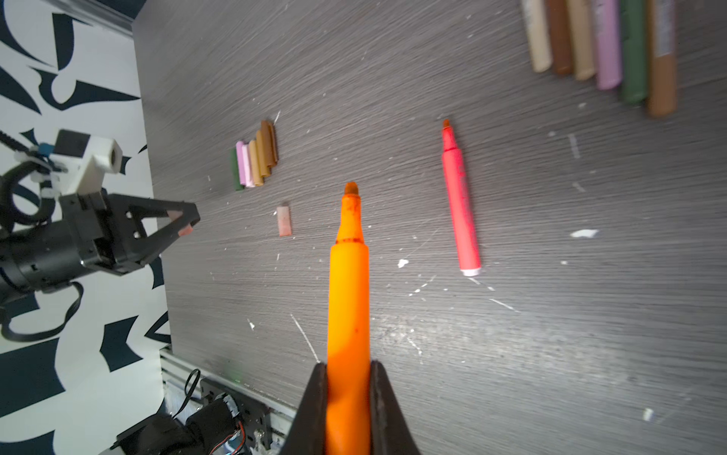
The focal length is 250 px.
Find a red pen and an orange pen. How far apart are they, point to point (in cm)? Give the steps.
Red pen: at (453, 162), depth ~ 20.9 cm
Orange pen: at (349, 353), depth ~ 8.2 cm
Offset across the image ~ 12.2 cm
Depth offset = 20.9 - 8.2 = 12.7 cm
Total distance = sqrt(offset across the image**2 + depth offset**2) = sqrt(12.2**2 + 12.7**2) = 17.6 cm
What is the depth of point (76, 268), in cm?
23.9
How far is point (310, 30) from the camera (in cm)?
30.3
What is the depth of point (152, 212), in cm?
28.0
